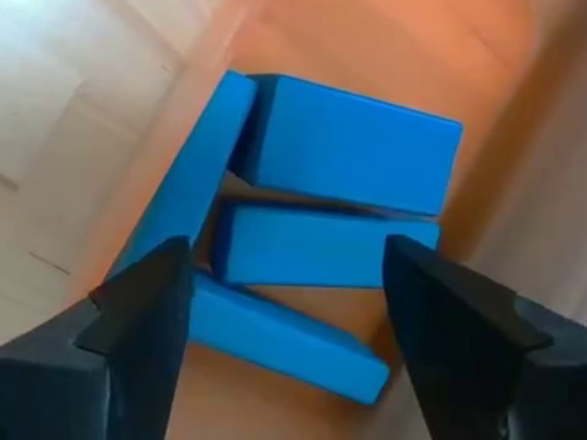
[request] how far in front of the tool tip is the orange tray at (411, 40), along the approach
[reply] 7.7 cm
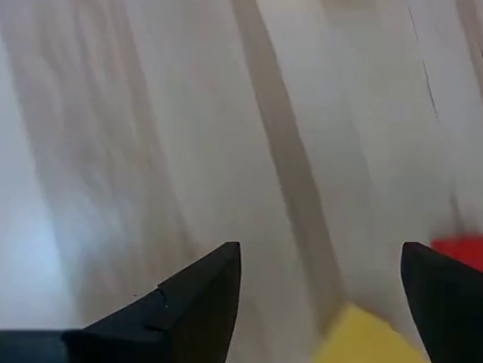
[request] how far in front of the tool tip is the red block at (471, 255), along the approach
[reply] 5.6 cm
